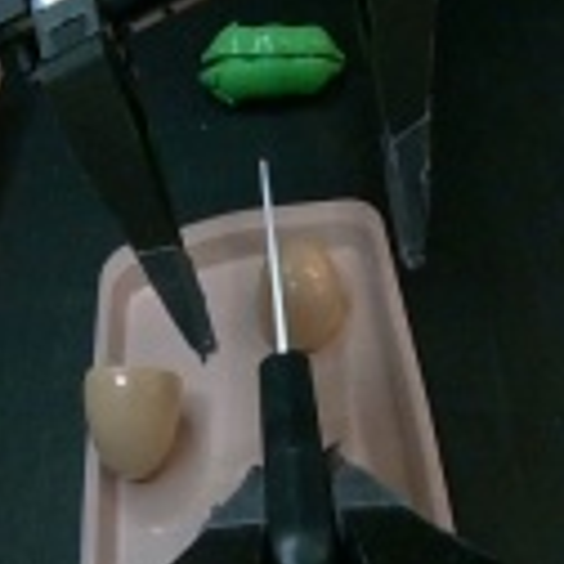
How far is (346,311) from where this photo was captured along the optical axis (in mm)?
330

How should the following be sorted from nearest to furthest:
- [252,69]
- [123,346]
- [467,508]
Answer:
[467,508], [123,346], [252,69]

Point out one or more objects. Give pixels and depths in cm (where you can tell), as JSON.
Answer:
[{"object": "flat pink tray", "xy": [181, 481], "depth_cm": 30.0}, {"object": "black tabletop", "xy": [561, 346], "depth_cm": 31.4}, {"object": "green leafy toy", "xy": [270, 55], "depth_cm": 42.1}, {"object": "thin pale-bladed cleaver", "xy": [297, 472]}]

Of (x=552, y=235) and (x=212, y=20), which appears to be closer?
(x=552, y=235)

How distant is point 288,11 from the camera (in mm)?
496

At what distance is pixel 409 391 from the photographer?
29.4cm

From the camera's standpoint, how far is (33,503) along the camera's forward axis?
1.008 ft

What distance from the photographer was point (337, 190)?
390mm

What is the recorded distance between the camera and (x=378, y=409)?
0.305m

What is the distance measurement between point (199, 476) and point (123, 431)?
0.122 feet

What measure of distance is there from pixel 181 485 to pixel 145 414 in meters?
0.031

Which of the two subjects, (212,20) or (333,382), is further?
(212,20)

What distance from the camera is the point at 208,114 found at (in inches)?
17.48

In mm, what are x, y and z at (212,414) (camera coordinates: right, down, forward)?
(-32, 45, 317)

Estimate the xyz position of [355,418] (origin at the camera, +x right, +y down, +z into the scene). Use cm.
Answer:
(3.2, 4.5, 30.4)

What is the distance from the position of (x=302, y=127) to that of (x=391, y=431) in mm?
175

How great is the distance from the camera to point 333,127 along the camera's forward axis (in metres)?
0.420

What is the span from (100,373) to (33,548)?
0.067 meters
